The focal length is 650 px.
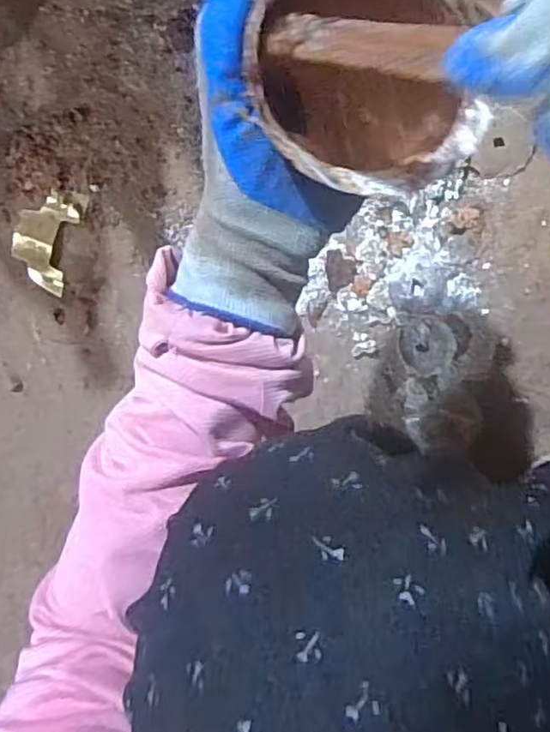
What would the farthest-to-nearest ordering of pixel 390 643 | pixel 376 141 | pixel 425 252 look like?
pixel 425 252
pixel 376 141
pixel 390 643

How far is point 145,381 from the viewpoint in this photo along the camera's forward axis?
32.1cm

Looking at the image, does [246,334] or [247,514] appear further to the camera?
[246,334]

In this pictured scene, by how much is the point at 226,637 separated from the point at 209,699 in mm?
15

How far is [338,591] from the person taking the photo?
192 mm

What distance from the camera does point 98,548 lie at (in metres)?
0.31

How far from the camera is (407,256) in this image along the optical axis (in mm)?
523

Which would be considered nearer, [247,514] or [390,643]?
[390,643]

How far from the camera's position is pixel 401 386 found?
1.833 feet

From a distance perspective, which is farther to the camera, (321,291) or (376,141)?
(321,291)

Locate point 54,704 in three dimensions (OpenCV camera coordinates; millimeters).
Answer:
(-84, 124, 292)

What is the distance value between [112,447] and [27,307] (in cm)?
28.6

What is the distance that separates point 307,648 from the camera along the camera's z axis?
188mm

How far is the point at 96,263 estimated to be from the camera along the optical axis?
545mm

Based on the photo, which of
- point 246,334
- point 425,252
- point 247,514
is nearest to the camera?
point 247,514

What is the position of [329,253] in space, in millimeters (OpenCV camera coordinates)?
(45, -94, 522)

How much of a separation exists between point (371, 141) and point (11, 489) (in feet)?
1.60

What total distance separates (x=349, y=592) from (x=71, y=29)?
42.8 centimetres

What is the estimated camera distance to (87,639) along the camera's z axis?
306 millimetres

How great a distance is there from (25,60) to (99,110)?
64mm

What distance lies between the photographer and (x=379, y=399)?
0.56m

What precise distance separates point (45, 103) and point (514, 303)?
0.41 meters

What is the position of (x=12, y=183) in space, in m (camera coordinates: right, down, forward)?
(-0.214, -0.150, 0.518)
